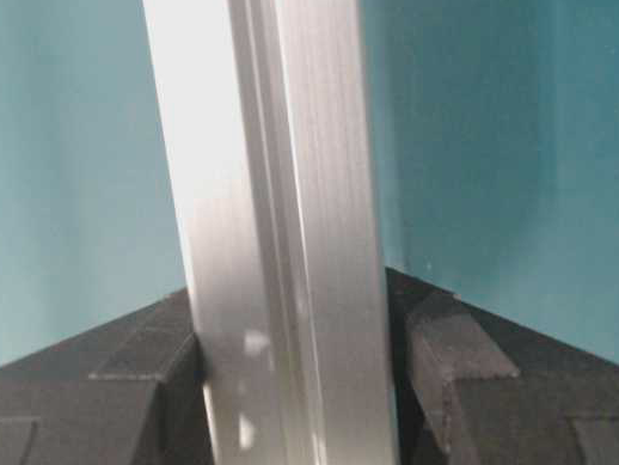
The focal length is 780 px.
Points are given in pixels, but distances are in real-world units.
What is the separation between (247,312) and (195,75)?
0.034 metres

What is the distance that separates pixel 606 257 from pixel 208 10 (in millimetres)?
217

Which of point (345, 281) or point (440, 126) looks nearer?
point (345, 281)

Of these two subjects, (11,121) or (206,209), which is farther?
(11,121)

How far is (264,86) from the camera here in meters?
0.106

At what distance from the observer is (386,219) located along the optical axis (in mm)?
276

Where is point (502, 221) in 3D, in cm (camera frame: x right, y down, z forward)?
(6.8, -0.4, 27.5)

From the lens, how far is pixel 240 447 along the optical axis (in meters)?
0.116

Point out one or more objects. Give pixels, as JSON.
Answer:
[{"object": "rail", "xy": [265, 188]}]

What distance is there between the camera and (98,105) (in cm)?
26.4

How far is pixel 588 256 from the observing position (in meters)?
0.279

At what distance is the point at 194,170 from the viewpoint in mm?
107

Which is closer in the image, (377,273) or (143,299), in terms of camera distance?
(377,273)

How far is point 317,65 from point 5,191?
0.201 metres

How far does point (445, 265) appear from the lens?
0.281 m

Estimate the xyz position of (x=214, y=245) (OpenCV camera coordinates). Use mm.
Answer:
(-13, 2, 109)

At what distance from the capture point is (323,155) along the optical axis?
0.107 meters

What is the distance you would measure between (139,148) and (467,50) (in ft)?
0.379
